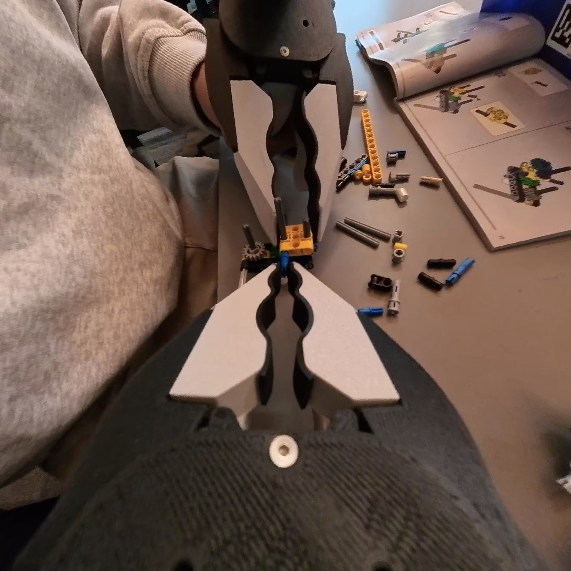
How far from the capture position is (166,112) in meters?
0.262

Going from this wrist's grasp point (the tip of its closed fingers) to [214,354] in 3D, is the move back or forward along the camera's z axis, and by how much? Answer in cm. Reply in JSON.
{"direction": "back", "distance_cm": 7.7}

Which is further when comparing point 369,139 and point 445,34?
point 445,34

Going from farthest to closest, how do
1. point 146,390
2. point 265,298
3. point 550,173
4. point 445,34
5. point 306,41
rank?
1. point 445,34
2. point 550,173
3. point 306,41
4. point 265,298
5. point 146,390

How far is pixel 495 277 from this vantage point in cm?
15.4

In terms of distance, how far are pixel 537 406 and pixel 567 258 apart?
0.095 meters

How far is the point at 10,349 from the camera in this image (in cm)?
12.5

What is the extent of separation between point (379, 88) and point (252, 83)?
20.5 centimetres

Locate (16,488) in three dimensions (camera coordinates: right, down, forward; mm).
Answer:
(-205, 155, 183)

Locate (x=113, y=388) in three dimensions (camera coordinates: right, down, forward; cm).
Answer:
(-15.5, 9.3, 21.6)

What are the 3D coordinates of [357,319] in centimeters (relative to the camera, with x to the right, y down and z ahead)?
(2.7, 1.3, 9.0)

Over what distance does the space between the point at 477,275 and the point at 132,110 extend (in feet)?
1.303

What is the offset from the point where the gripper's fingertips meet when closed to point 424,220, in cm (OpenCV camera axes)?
(10.7, -3.5, 3.2)

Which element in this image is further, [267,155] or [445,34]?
[445,34]

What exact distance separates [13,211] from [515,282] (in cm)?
31.4

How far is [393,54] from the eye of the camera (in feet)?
0.861

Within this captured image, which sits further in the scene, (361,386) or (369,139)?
(369,139)

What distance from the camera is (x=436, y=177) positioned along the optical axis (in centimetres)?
20.0

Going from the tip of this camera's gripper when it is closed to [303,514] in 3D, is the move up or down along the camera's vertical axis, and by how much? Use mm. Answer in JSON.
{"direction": "down", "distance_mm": 54}

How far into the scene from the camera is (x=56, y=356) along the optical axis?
142 millimetres

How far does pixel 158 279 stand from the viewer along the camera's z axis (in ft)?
0.640

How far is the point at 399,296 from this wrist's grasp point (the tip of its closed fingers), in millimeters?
82

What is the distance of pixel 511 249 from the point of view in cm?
16.0

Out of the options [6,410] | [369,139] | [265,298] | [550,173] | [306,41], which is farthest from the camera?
[369,139]

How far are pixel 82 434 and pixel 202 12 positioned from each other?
1.059 metres

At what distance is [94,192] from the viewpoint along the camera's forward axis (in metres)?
0.188

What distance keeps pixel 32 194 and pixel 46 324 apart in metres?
0.090
